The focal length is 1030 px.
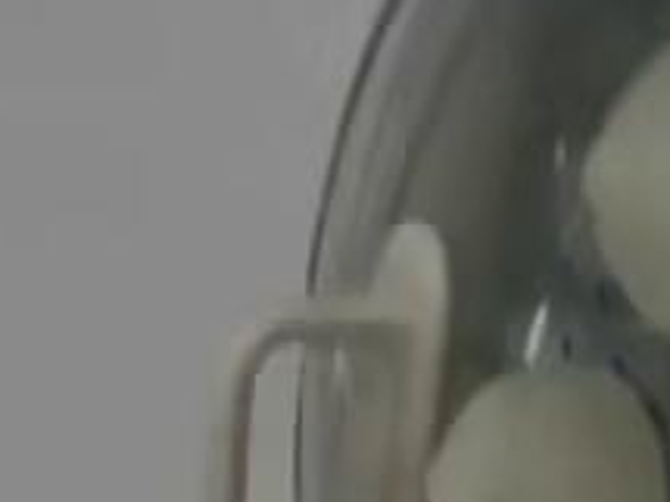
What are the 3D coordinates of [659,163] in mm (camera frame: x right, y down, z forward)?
(66, -18, 237)

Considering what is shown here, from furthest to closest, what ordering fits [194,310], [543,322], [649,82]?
[194,310], [543,322], [649,82]

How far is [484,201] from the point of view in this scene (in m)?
0.327

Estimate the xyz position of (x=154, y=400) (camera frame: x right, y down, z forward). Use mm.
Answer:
(-89, 73, 494)

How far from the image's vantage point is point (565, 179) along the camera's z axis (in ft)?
1.040

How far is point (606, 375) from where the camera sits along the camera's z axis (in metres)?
0.290

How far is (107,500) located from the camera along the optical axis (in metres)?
0.492

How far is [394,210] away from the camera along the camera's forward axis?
324 millimetres

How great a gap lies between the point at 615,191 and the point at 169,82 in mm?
282

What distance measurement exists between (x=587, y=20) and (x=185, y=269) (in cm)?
25.4

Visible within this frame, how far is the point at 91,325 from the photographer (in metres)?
0.483

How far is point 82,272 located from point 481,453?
10.10 inches

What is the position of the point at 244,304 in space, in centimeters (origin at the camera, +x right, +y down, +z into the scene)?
(-4.5, 2.6, 50.2)

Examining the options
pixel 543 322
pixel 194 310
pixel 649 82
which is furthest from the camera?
pixel 194 310

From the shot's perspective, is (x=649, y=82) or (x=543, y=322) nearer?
(x=649, y=82)

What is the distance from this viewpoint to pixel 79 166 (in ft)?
1.557

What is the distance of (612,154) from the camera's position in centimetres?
24.8

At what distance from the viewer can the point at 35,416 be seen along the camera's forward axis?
1.572 feet

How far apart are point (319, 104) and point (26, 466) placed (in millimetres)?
225

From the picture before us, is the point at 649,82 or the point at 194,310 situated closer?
the point at 649,82

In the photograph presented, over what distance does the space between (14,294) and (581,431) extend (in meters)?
0.294

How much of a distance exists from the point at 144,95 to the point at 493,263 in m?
0.215
